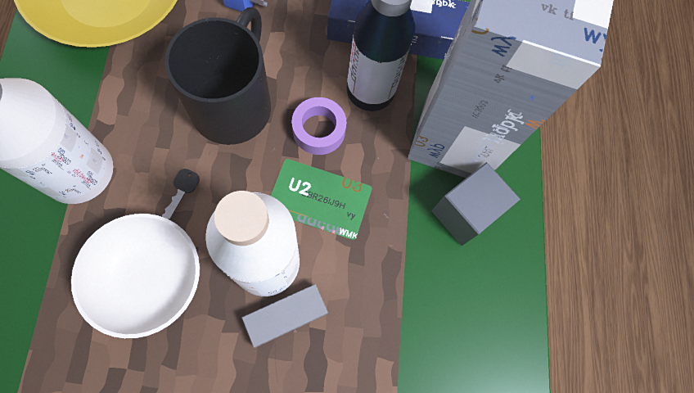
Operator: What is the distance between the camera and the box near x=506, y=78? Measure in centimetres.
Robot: 31.6
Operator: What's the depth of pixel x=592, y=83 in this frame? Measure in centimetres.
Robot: 161.2
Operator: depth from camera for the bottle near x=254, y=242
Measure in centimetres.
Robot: 29.6
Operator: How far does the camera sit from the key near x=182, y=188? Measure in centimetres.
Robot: 45.4
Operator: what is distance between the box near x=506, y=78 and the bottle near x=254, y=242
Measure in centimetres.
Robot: 18.6
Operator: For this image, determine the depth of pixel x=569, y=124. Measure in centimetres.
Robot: 156.3
